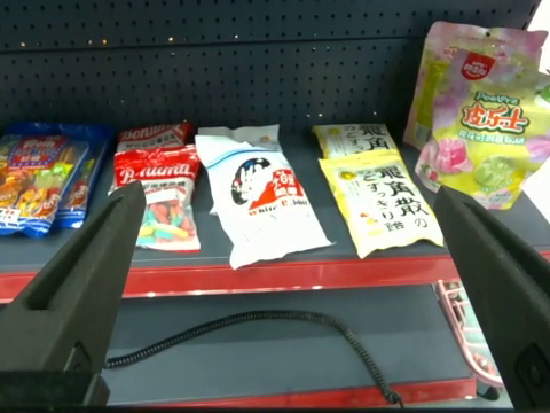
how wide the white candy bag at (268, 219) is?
0.110 m.
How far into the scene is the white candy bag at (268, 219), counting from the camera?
0.460 m.
